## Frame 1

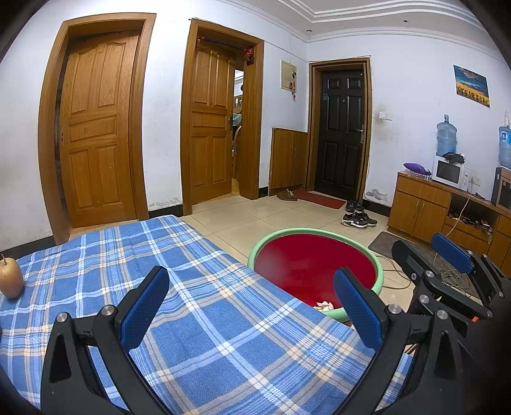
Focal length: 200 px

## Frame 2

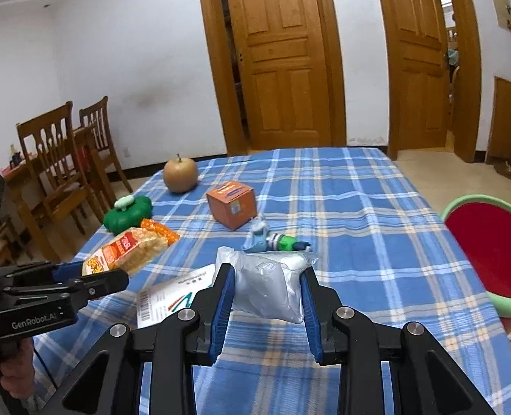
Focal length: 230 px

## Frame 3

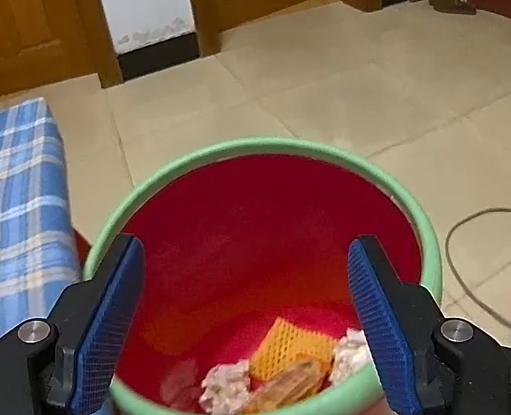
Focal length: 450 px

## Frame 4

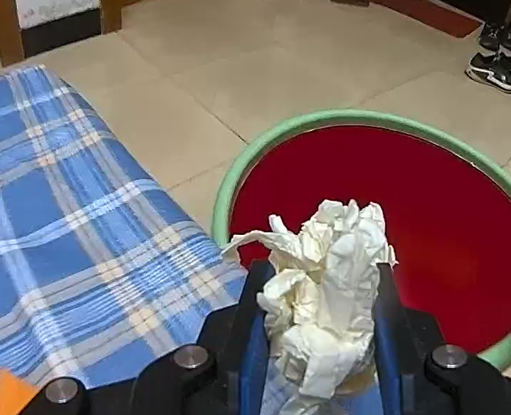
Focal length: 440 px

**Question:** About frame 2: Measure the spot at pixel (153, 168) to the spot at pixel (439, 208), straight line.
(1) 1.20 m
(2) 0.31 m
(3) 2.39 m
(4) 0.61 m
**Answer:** (3) 2.39 m

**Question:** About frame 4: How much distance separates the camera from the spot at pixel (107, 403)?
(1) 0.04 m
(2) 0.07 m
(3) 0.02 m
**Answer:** (2) 0.07 m

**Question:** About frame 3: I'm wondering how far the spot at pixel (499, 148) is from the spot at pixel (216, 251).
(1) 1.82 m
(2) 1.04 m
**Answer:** (2) 1.04 m

